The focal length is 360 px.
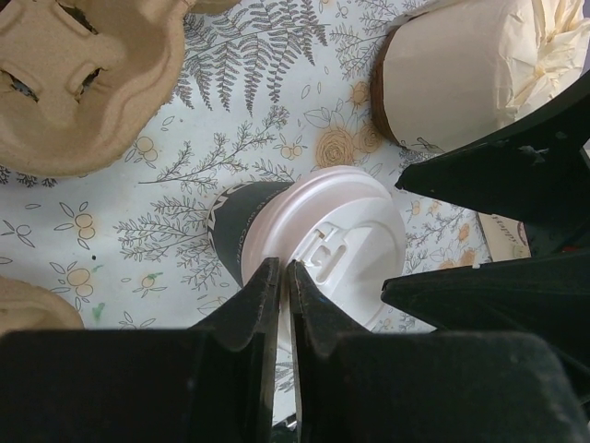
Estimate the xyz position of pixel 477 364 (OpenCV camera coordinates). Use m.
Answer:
(0.017, 0.012, 0.032)

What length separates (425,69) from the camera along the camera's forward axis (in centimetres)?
25.9

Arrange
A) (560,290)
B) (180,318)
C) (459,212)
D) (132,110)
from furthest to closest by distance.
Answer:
1. (459,212)
2. (180,318)
3. (132,110)
4. (560,290)

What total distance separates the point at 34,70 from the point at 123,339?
20.0 centimetres

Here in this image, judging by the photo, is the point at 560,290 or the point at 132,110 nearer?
the point at 560,290

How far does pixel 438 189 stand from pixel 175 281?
0.188 m

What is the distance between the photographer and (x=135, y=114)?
0.166 metres

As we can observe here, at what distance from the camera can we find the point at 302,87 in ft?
0.921

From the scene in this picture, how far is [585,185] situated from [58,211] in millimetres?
287

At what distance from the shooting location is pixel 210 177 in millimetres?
259

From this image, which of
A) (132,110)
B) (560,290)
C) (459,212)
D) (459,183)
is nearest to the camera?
(560,290)

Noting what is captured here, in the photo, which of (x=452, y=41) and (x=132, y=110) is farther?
(x=452, y=41)

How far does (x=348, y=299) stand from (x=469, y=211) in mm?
311

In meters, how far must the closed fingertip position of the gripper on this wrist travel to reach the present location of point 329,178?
0.046

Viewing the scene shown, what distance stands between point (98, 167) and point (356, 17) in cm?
23.9

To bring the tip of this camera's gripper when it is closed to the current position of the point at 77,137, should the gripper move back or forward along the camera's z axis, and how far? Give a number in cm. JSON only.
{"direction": "forward", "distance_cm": 2.4}

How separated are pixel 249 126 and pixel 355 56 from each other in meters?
0.113

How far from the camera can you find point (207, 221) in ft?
0.867

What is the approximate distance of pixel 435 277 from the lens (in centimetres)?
14.5

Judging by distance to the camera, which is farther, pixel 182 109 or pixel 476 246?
pixel 476 246

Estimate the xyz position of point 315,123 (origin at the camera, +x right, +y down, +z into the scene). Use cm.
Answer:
(2.3, -8.2, 29.3)

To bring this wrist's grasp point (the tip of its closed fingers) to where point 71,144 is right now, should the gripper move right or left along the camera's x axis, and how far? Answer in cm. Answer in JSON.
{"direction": "left", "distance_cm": 10.0}

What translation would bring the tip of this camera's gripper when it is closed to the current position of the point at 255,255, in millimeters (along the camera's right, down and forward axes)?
(-13, -5, 10)

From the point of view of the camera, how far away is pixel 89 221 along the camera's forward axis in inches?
8.89

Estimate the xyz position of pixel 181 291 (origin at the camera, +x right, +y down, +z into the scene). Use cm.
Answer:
(-7.8, 4.9, 26.5)

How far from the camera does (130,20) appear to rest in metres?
0.175

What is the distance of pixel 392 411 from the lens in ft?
0.100
